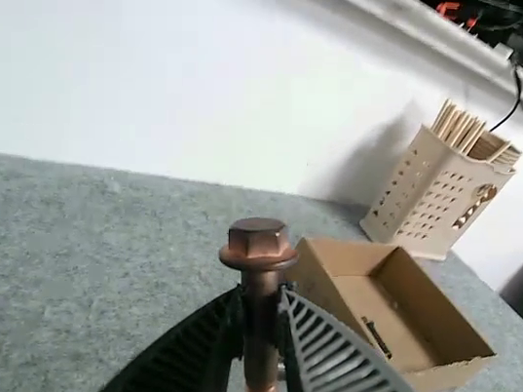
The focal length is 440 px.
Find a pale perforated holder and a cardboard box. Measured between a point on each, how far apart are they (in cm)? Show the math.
Pale perforated holder: at (438, 187), depth ≈ 56.5 cm
Cardboard box: at (356, 280), depth ≈ 50.2 cm
Gap across the image ≈ 16.2 cm
Depth gap = 56.5 − 50.2 = 6.3 cm
Straight-line distance = √(gap across the image² + depth gap²) = √(16.2² + 6.3²) = 17.4 cm
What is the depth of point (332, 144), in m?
0.580
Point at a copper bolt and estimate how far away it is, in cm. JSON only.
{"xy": [259, 251], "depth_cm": 11.2}
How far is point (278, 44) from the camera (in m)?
0.454
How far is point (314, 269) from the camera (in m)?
0.401
